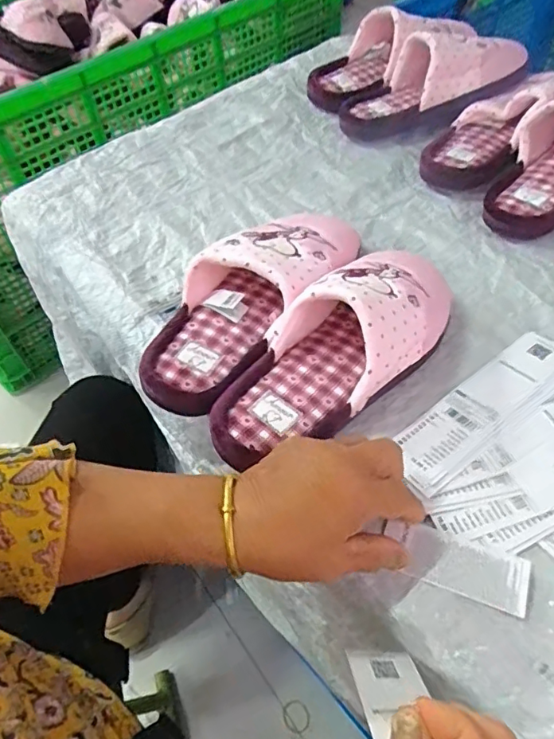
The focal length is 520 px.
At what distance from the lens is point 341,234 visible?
51.5 cm

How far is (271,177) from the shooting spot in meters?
0.631

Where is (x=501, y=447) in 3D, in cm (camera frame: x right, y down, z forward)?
(17.0, 5.9, 39.7)

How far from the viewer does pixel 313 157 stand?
657 mm

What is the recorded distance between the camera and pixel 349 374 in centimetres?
42.0

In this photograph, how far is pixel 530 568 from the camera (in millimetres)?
350

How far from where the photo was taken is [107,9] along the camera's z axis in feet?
4.128

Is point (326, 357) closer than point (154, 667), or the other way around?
point (326, 357)

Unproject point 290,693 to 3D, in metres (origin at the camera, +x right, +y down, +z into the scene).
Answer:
(0.019, 0.474, 0.769)

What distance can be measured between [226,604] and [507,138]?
0.762 meters

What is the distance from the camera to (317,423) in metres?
0.398

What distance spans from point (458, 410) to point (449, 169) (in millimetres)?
315

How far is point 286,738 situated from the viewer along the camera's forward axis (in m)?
0.717

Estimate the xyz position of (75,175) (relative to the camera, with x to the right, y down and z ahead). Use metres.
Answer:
(-0.244, -0.234, 0.633)

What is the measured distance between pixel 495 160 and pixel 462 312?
0.722ft

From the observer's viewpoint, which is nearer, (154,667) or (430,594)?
(430,594)

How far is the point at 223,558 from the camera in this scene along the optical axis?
30.5 cm

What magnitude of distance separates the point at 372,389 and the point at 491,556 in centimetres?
14.0

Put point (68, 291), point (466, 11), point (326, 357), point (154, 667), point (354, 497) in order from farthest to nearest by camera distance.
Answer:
point (466, 11), point (154, 667), point (68, 291), point (326, 357), point (354, 497)

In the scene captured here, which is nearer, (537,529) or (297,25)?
(537,529)

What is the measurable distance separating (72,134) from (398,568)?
0.854 m

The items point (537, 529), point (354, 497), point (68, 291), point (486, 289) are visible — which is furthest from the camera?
point (68, 291)

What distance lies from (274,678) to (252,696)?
4.1 centimetres
